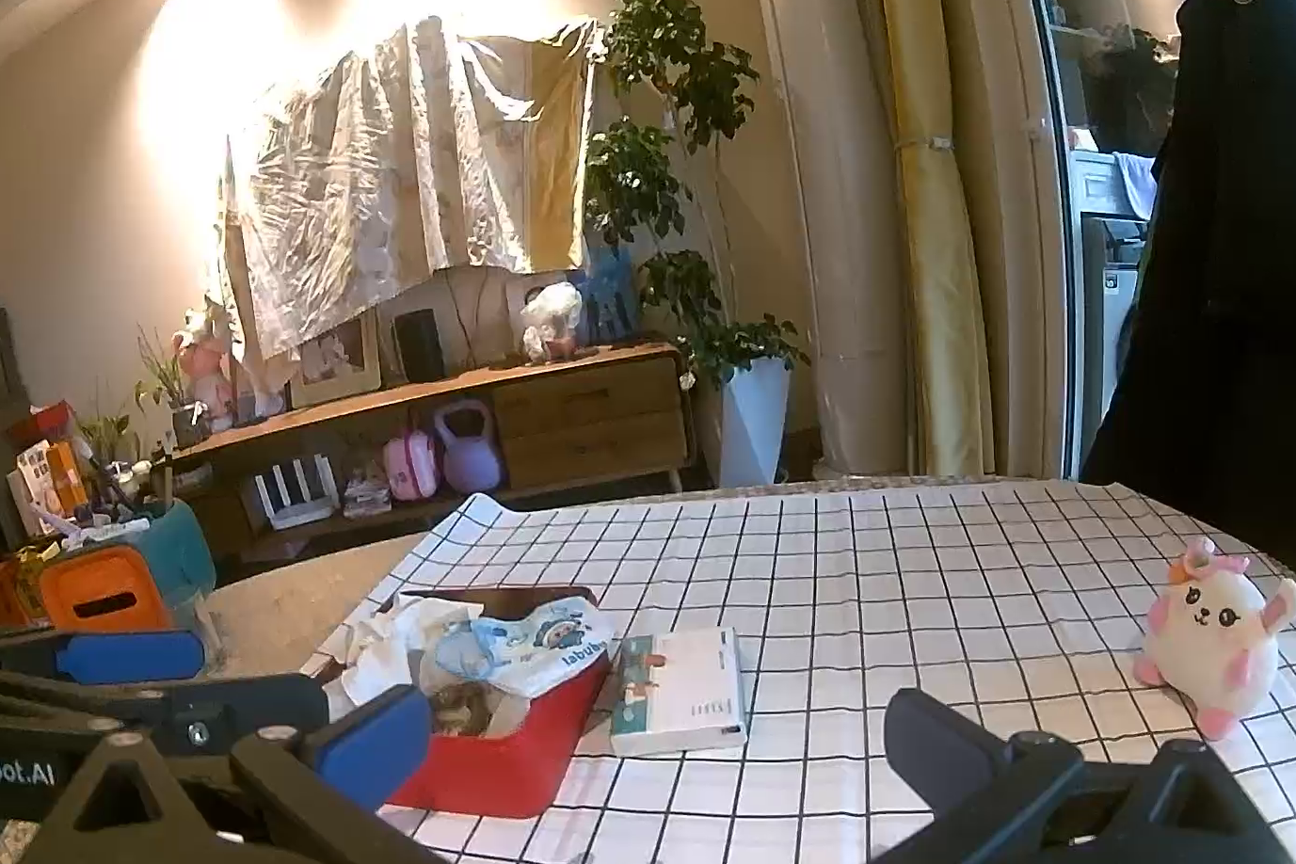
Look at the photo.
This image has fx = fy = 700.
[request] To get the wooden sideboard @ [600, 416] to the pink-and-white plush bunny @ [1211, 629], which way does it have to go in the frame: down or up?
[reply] down
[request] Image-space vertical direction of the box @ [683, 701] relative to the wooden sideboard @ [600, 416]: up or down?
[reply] down
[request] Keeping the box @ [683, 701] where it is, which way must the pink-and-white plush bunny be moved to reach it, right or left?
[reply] left
